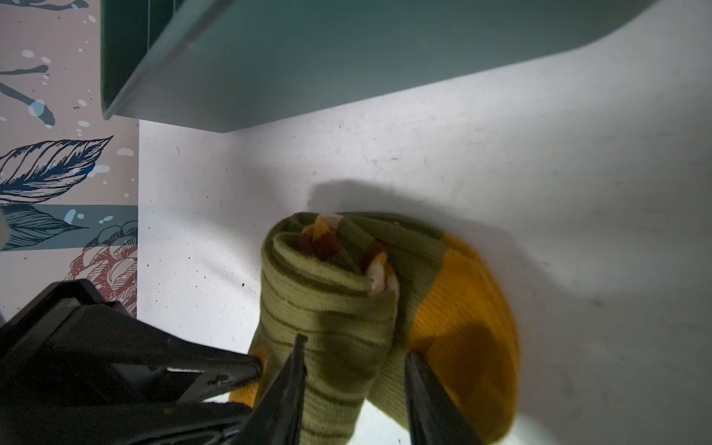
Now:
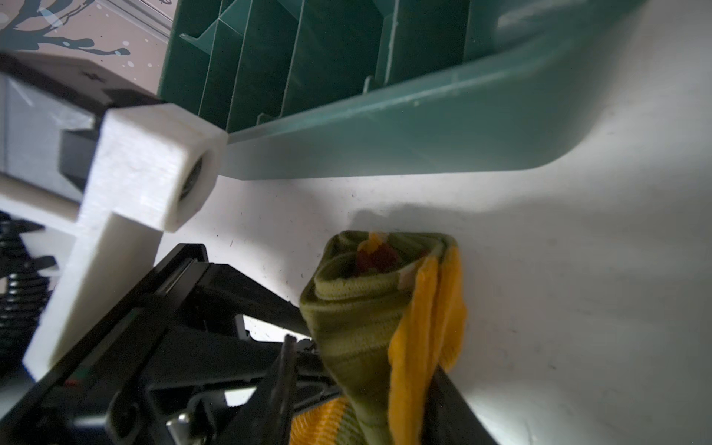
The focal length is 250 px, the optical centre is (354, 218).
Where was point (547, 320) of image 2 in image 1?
[595, 249]
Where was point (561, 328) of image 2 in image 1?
[615, 257]
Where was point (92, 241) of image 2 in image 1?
out of view
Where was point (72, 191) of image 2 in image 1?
out of view
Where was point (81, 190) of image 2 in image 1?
out of view
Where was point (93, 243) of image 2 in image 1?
out of view
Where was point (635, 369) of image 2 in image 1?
out of view
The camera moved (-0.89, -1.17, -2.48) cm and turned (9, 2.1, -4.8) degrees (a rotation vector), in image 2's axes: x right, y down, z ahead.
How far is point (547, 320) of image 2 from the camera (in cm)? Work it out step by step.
Same point in image 1: (595, 249)
Lens distortion: small
With the camera's turn undone = (595, 249) rotated by (-9, -2.1, 4.8) degrees = (582, 308)
Shift in x = 582 - 547 = 35 px
Pixels from centre = 582 - 354 = 228 px
Depth = (focal length * move right - pixels from centre * move ahead) / shift = (250 * (-0.89) - 228 * (-2.48)) / 35 = (-222.5 - (-565.44)) / 35 = 342.94 / 35 = 9.8 cm
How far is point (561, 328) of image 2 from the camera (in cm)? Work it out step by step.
Same point in image 1: (615, 257)
Lens distortion: small
With the camera's turn undone = (615, 257) rotated by (-9, -2.1, 4.8) degrees = (602, 318)
Shift in x = 602 - 561 = 41 px
Pixels from centre = 602 - 354 = 248 px
Depth = (focal length * move right - pixels from centre * move ahead) / shift = (250 * (-0.89) - 248 * (-2.48)) / 41 = (-222.5 - (-615.04)) / 41 = 392.54 / 41 = 9.6 cm
